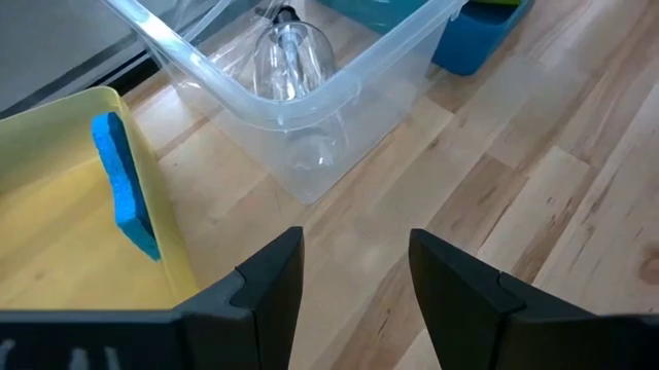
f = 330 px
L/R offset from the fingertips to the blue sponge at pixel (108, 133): Left by 7 inches
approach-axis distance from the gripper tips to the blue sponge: 6 inches
